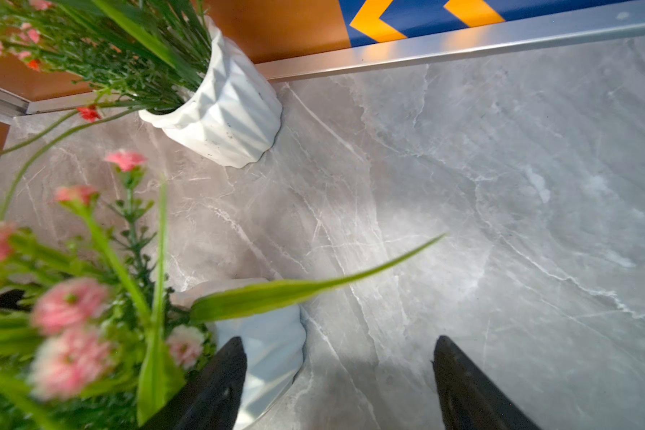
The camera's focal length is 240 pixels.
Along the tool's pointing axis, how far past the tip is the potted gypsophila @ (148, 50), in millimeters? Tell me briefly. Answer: The approach-axis offset between the TCP and the potted gypsophila @ (148, 50) is 102 millimeters.
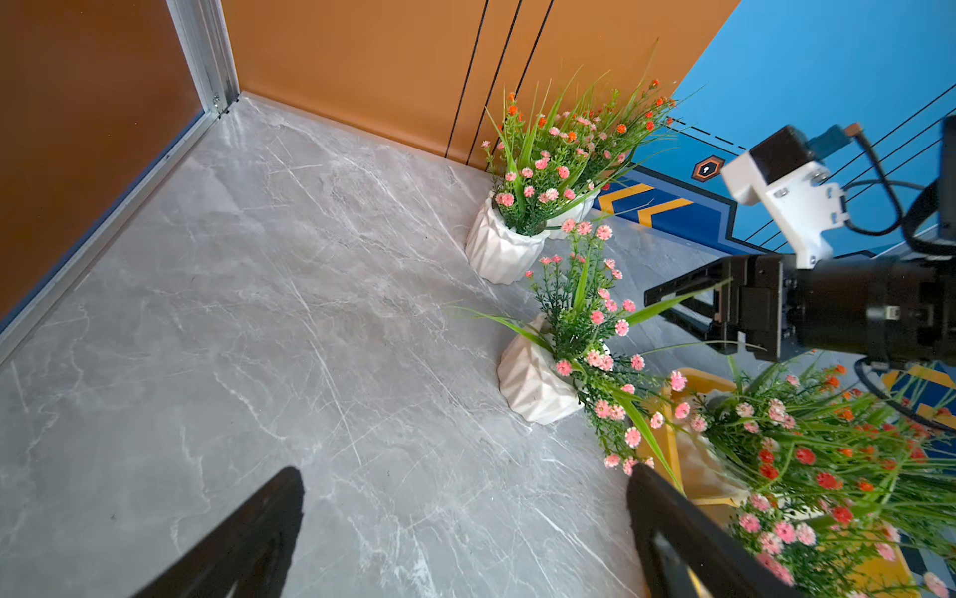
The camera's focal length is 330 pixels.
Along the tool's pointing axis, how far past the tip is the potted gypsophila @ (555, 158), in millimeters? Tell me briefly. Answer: The approach-axis offset between the TCP and the potted gypsophila @ (555, 158) is 287 millimeters.
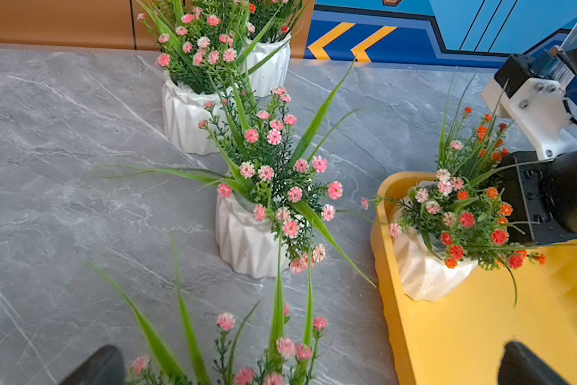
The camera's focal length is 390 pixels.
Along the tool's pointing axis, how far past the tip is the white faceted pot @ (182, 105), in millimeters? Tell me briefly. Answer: The approach-axis offset between the TCP and the white faceted pot @ (182, 105) is 330 millimeters.
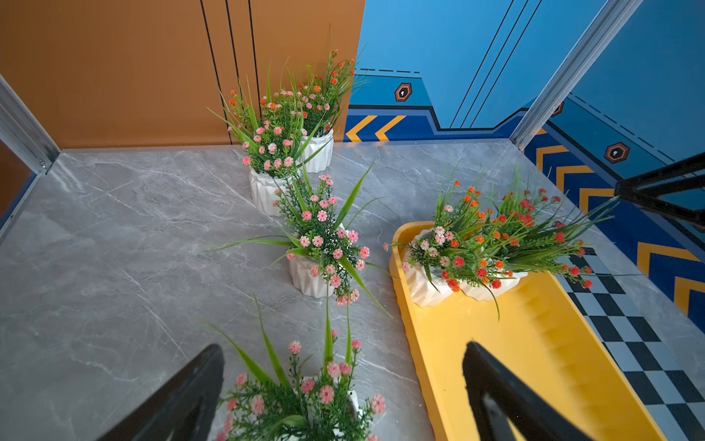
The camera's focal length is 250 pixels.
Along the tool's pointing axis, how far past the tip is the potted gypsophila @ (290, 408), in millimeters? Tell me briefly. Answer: The approach-axis offset between the TCP and the potted gypsophila @ (290, 408) is 48 millimeters.
